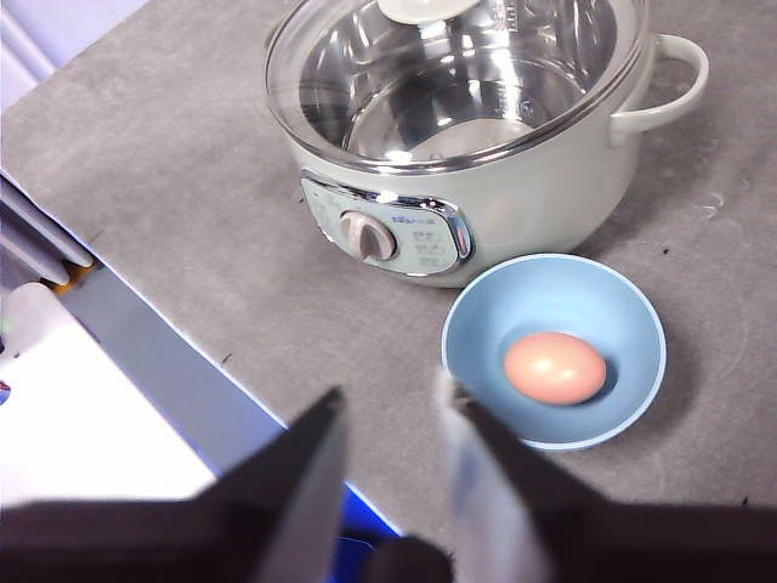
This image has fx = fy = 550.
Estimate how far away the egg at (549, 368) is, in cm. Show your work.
Real size ≈ 5.8 cm
Edges: (504, 368), (605, 368)
Apparent size = 605 - 504 = 101 px
Depth = focal length × real size / apparent size = 550 × 5.8 / 101 = 31.6 cm
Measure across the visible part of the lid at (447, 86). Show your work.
Real size ≈ 21.6 cm
Edges: (266, 86), (613, 86)
Apparent size = 613 - 266 = 347 px
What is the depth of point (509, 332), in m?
0.360
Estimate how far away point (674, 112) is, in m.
0.291
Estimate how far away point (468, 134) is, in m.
0.468
